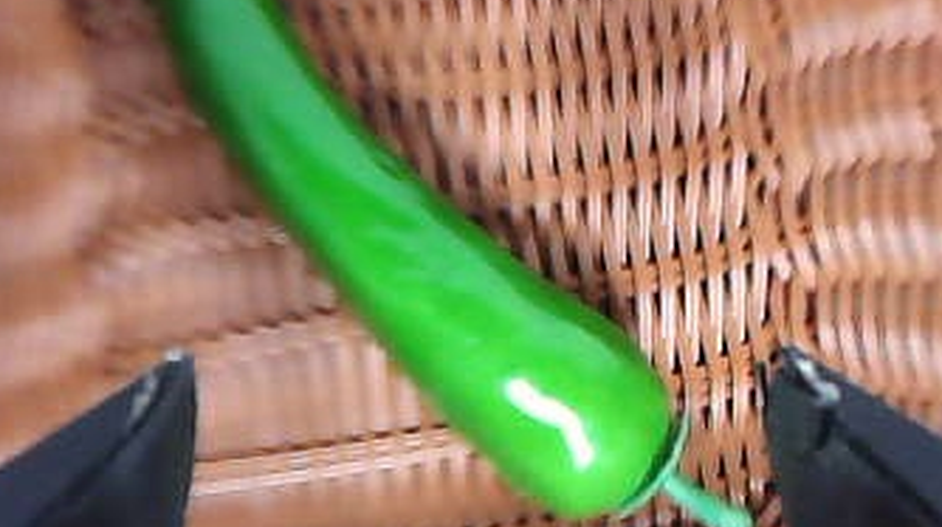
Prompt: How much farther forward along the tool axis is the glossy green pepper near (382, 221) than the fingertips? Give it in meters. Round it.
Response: 0.08 m.

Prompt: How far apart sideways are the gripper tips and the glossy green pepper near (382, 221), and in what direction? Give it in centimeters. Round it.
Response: 2 cm left.

